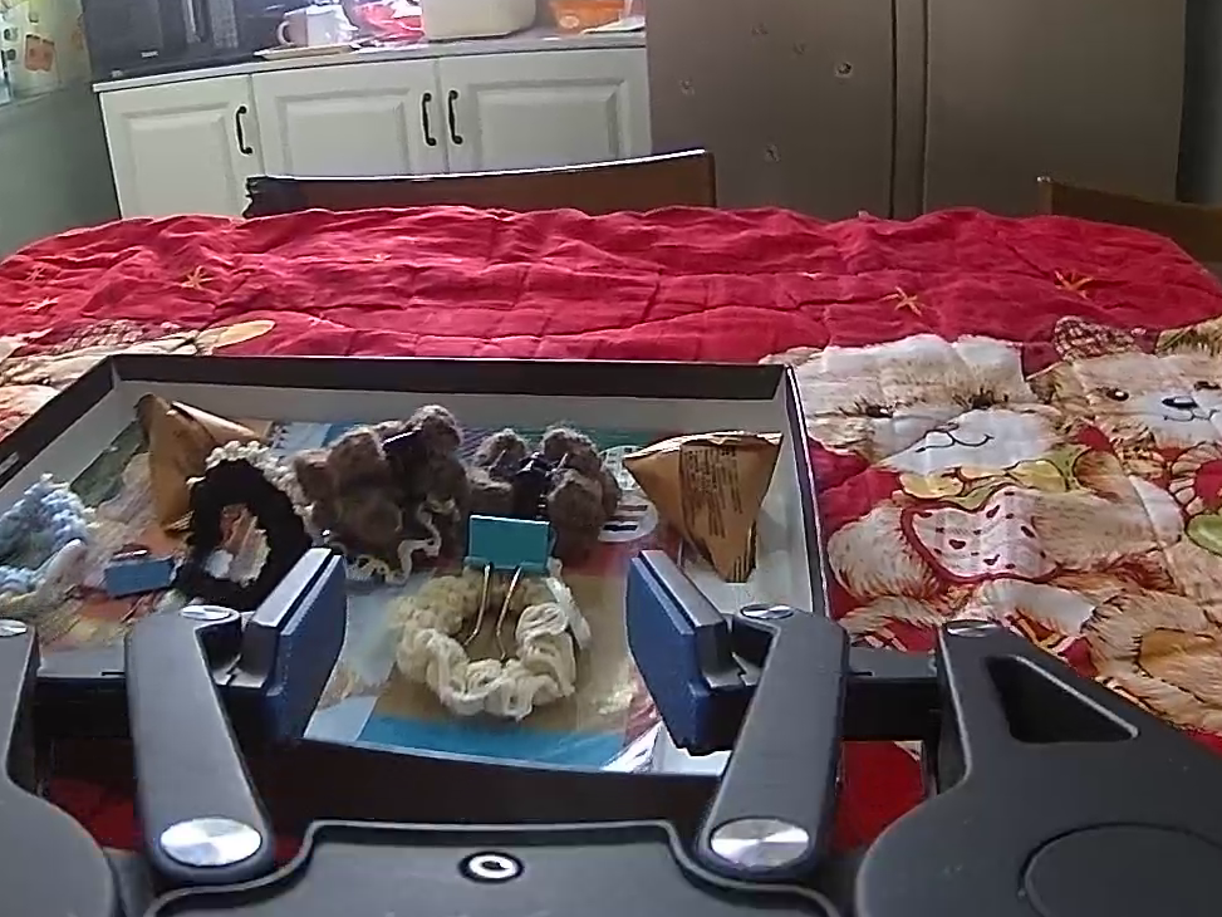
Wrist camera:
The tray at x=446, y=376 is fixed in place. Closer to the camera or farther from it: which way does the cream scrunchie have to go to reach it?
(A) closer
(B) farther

B

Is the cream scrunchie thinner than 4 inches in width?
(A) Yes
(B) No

A

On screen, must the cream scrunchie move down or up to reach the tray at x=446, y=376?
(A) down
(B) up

B

